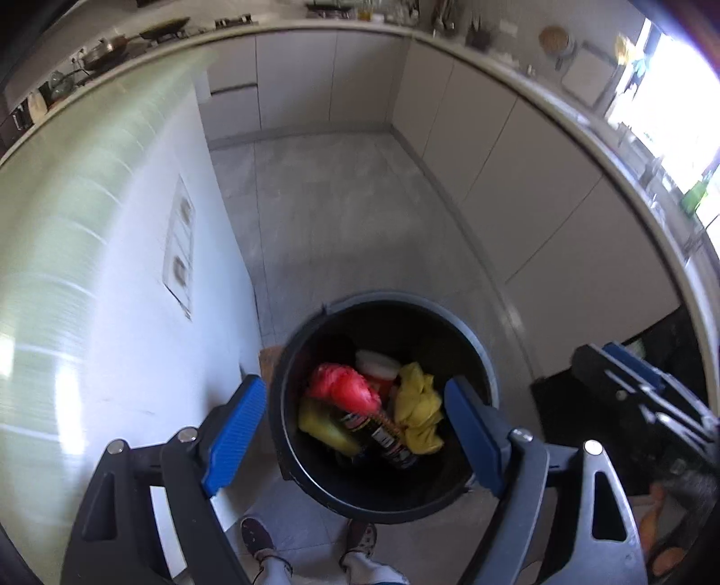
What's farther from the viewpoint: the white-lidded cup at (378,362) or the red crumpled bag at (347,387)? white-lidded cup
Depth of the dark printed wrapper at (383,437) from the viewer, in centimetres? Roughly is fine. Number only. 33
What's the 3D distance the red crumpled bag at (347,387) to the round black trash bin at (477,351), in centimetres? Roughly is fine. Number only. 15
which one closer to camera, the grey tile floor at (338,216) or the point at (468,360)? point at (468,360)
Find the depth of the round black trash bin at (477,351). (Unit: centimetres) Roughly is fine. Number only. 28
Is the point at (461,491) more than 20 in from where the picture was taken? No
